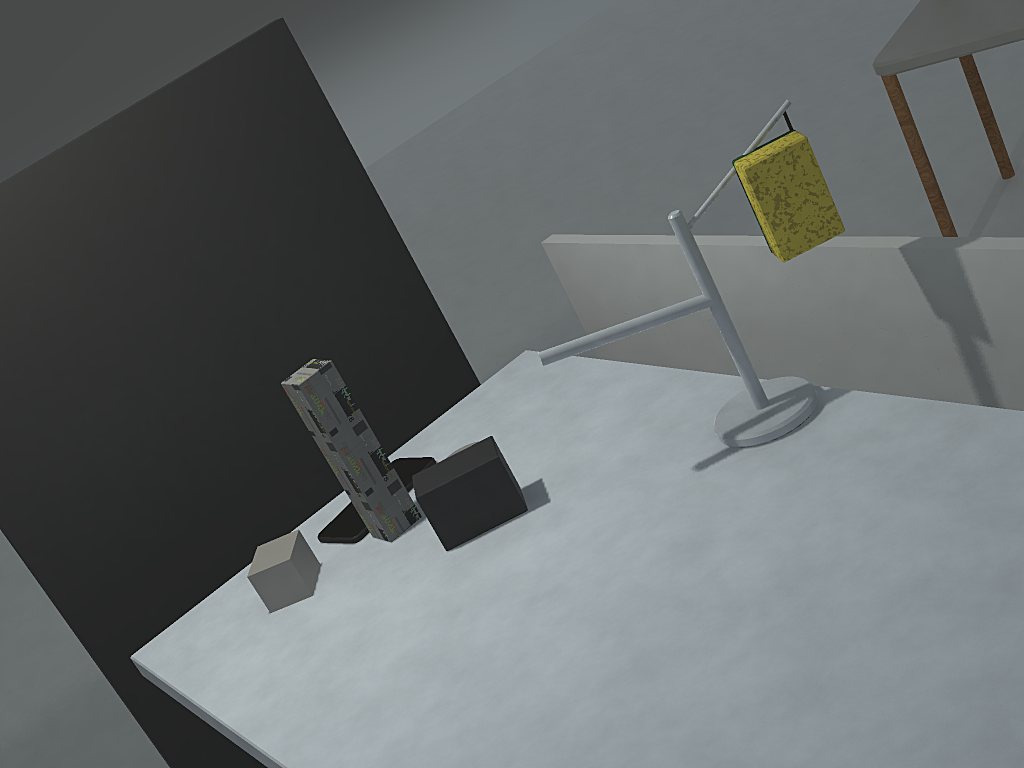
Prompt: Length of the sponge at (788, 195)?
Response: 0.11 m

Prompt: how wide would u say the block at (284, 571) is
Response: 0.08 m

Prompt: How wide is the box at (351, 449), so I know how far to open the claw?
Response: 0.06 m

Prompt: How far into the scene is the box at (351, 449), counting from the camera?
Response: 1.58 m

